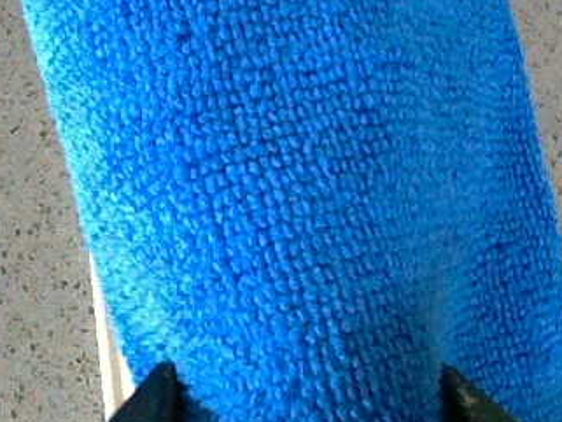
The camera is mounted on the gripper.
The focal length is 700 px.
depth from camera for the spot at x=265, y=256
A rough figure will do.
Answer:
86 mm.
Please tell me the depth of the spot at x=51, y=4 as seen from the camera. A rough figure will do.
Answer:
99 mm.
Along the viewing direction, how far away is the spot at x=466, y=407? A rough figure will do.
Answer:
88 mm.
Work out which of the spot at x=447, y=119 and the spot at x=245, y=202 is closer to the camera.
Answer:
The spot at x=245, y=202.
Work out how far the spot at x=175, y=156 is from the camera's viewpoint. A rough figure will do.
Answer:
90 mm.
How far from the camera would you say the spot at x=520, y=284 is? A rough figure will do.
Answer:
120 mm.
Between the spot at x=175, y=156 and the spot at x=520, y=284, what's the distance? A rough figure will do.
Answer:
64 mm.
